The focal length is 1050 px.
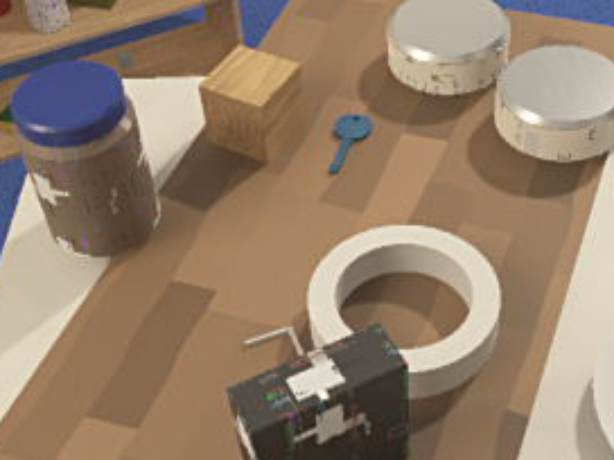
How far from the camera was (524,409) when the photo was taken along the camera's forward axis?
54.1 cm

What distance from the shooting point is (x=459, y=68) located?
699 mm

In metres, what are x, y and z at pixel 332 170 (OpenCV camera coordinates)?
(0.017, -0.038, 0.674)

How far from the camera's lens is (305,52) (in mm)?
768

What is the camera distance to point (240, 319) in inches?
23.56

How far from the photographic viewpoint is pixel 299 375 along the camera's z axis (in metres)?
0.469

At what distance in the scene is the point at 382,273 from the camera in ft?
2.013

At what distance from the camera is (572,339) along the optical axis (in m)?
0.570

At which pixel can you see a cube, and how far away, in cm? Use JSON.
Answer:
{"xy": [253, 102], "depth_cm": 65.7}

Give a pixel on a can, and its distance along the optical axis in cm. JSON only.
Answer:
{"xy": [560, 104], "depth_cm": 65.3}

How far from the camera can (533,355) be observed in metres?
0.564
